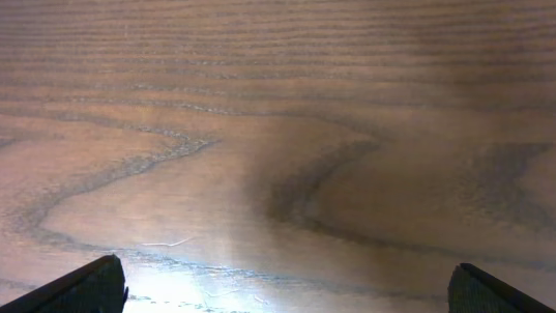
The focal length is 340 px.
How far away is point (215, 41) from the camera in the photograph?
18.5cm

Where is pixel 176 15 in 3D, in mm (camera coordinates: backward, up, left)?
(-191, 79, 57)

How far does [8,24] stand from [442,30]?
0.248 metres

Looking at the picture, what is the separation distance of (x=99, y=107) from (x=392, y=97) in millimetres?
157

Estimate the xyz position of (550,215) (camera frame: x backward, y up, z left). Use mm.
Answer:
(-149, -27, -125)

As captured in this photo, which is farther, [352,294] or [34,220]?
[34,220]

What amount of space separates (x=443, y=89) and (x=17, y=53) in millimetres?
239

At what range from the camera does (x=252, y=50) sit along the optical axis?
0.596 ft

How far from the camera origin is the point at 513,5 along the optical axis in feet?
0.554

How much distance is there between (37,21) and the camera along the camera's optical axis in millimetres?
202

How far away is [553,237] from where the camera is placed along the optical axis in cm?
14.7

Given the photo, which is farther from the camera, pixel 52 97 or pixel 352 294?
pixel 52 97

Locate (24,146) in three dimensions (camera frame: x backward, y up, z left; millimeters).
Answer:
(-188, 5, 141)

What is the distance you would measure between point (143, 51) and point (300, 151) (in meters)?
0.105

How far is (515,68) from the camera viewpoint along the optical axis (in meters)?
0.163

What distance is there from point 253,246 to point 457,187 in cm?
10.1

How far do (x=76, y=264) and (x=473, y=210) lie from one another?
0.199m

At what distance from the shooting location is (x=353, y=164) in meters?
0.164

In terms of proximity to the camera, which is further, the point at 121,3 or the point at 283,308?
the point at 121,3

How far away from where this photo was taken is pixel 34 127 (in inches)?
7.46

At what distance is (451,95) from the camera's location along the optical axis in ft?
0.540
